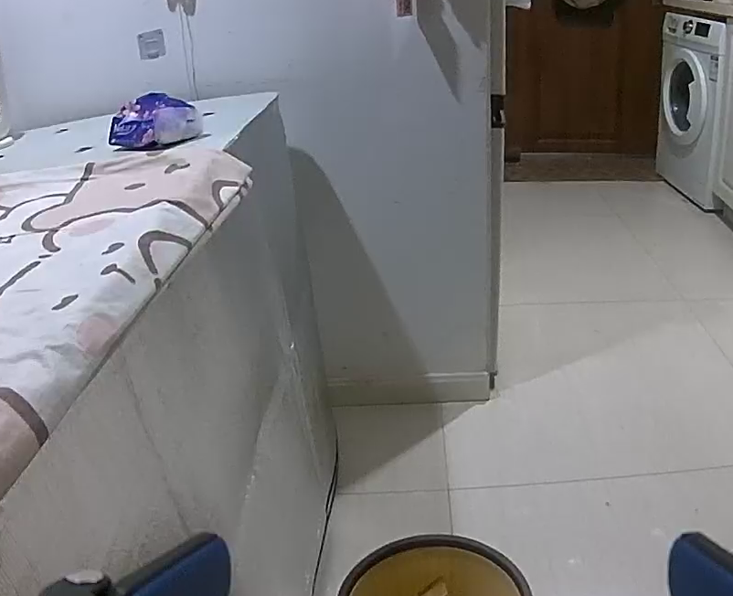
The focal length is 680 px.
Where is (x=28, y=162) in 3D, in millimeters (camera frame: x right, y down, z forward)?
(-556, -231, 1007)

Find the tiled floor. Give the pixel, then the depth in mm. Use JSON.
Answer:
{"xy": [632, 397], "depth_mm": 1542}

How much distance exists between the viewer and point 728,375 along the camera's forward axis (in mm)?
1585

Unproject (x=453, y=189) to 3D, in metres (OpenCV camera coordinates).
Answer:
(0.175, -0.224, 1.381)

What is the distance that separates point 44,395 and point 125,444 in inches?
4.91

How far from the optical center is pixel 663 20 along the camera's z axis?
2.799 m

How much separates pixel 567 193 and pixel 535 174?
309 millimetres

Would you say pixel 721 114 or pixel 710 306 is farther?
pixel 721 114

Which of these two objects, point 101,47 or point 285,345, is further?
point 101,47

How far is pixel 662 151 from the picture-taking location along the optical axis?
3.017 meters

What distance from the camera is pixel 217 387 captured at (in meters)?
0.732

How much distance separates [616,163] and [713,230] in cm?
94.7

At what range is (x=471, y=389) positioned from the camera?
1.582 meters

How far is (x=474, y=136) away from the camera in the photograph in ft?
4.358

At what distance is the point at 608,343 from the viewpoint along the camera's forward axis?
1774 mm

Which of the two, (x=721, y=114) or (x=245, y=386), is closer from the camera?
(x=245, y=386)

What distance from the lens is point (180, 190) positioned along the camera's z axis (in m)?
0.693

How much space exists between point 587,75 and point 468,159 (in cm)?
221.3
